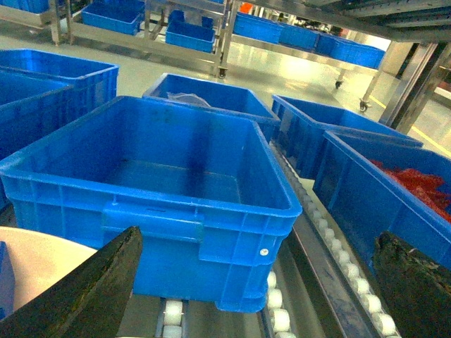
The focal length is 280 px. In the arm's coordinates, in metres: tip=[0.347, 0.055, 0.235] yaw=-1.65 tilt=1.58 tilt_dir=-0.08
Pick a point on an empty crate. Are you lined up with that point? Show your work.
Empty crate: pixel (151, 197)
Going straight down, the gripper lands: below the image
Error right in the image: about -0.069 m
Error up in the image: about 0.158 m
Image right, in the arm's axes = (cos(yaw), sin(yaw)) = (cos(-1.65), sin(-1.65)) = (-0.079, -0.997)
Image up, in the arm's axes = (-sin(yaw), cos(yaw)) = (0.997, -0.079)
Move = error right * image right + error up * image up = -0.069 * (-0.079, -0.997) + 0.158 * (0.997, -0.079) = (0.163, 0.056) m
Goal = tip + move = (0.347, 0.055) + (0.163, 0.056) = (0.510, 0.111) m
Length of the move = sqrt(0.163^2 + 0.056^2) = 0.172 m
Lined up (within 0.02 m)? 0.172 >= 0.02, so no
